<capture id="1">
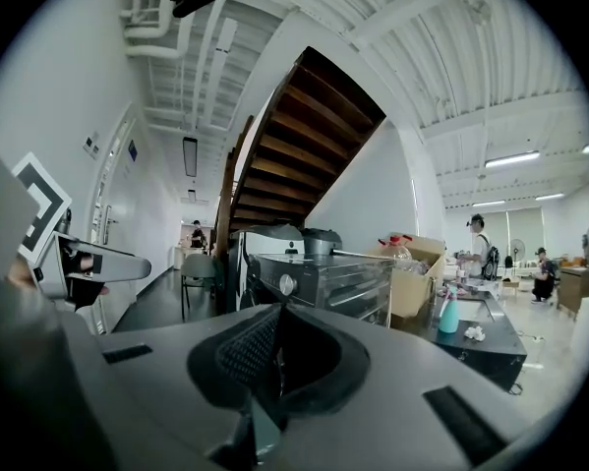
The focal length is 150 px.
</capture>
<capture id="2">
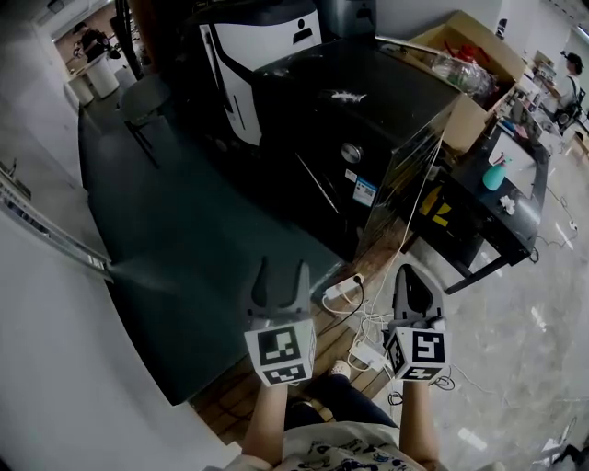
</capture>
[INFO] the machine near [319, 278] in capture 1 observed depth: 0.36 meters
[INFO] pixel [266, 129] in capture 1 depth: 1.31 meters
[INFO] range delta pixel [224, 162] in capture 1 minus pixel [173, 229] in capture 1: -1.31 meters
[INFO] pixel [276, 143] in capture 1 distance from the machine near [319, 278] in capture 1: 1.55 meters
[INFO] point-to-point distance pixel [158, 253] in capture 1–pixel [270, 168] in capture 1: 3.04 meters
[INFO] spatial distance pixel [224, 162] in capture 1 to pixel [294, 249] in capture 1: 2.37 meters
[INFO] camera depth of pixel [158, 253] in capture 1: 2.48 meters
